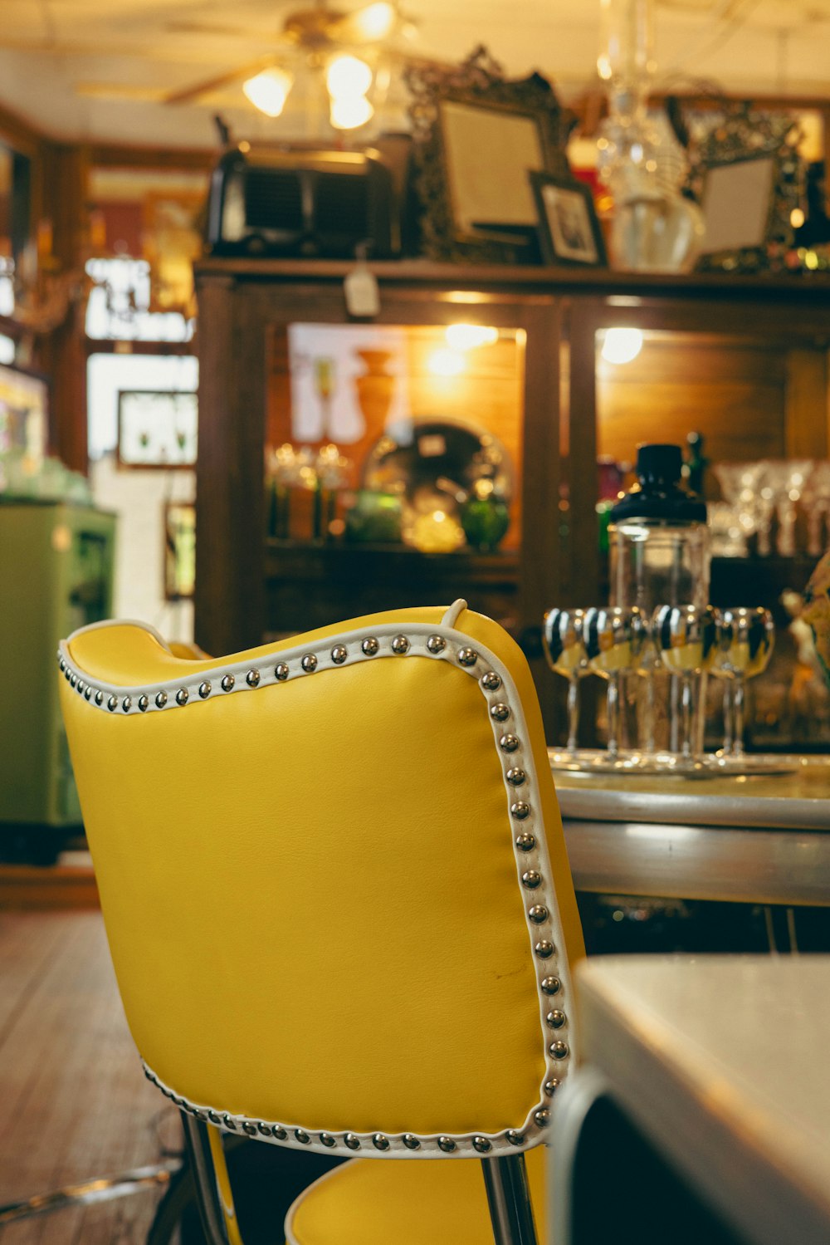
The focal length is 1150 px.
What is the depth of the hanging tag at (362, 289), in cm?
233.0
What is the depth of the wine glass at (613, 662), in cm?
114.4
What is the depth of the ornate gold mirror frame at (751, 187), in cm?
256.4
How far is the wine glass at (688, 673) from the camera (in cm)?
112.6
